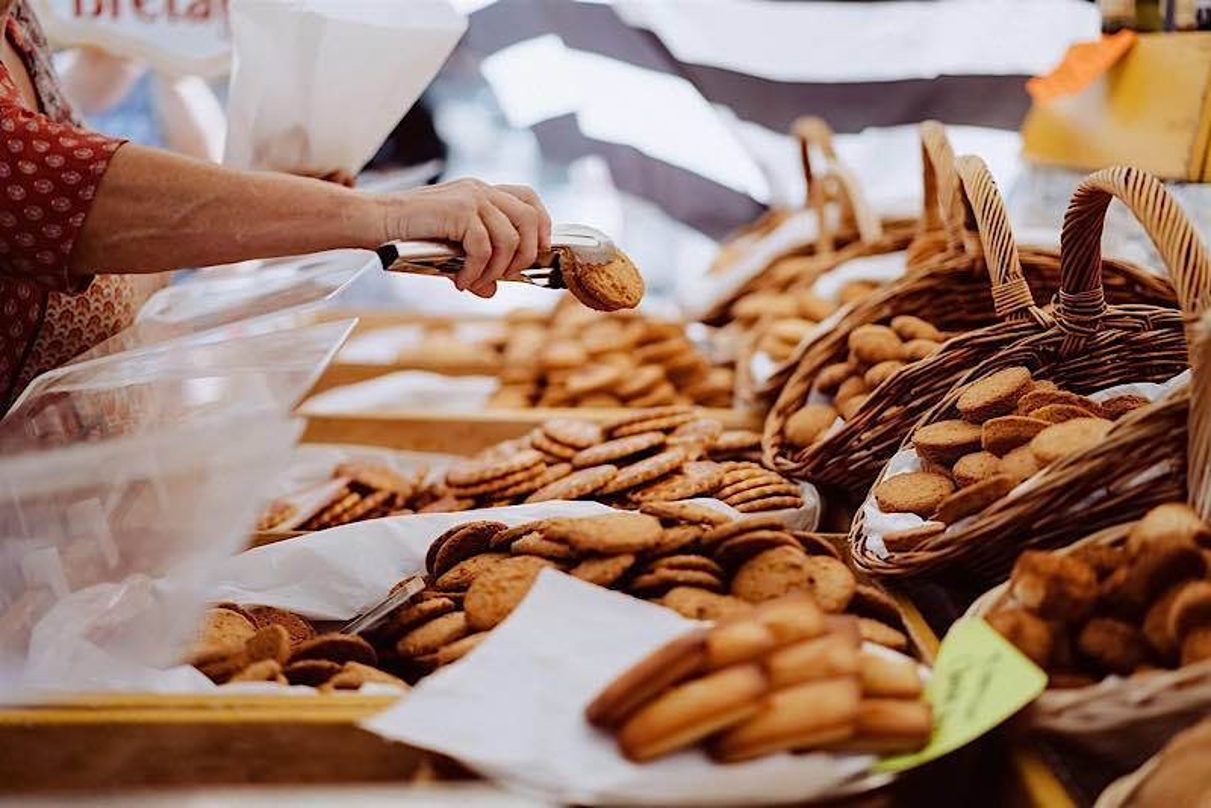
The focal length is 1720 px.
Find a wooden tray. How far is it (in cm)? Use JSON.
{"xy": [463, 425], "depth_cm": 163.9}
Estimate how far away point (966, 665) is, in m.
0.981
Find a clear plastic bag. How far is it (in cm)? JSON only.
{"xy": [238, 301], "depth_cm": 132.1}
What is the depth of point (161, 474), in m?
1.024
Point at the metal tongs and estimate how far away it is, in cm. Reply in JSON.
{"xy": [536, 276], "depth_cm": 122.0}
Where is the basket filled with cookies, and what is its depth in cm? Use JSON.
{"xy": [921, 332], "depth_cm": 137.9}
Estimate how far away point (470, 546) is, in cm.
115.5
